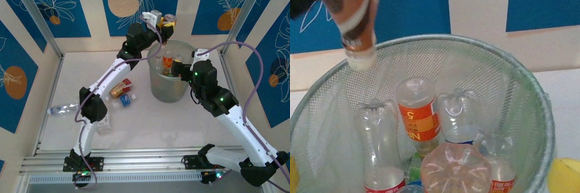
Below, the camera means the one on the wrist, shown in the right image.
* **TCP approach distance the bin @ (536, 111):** 5 inches
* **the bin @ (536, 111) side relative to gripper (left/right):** Right
